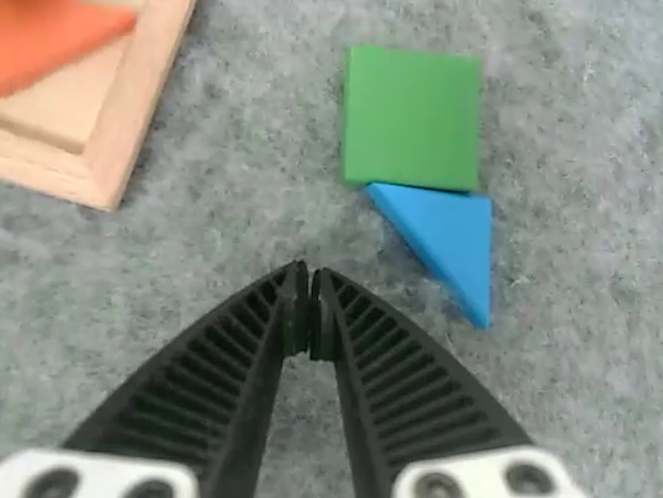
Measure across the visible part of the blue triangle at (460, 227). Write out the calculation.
Real span ≈ 2.5 cm
Opposite edges: (420, 261), (490, 203)
Span in the image = √((490 − 420)² + (261 − 203)²) = 91 px
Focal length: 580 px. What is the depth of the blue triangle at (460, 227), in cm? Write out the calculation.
Distance from the camera = focal length × real span ÷ span in the image = 580 × 2.5 ÷ 91 = 15.9 cm
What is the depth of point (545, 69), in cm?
17.9
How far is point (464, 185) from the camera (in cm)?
15.1
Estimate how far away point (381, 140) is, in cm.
14.9
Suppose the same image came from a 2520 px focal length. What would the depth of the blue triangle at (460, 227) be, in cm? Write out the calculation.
Distance from the camera = focal length × real span ÷ span in the image = 2520 × 2.5 ÷ 91 = 69.2 cm
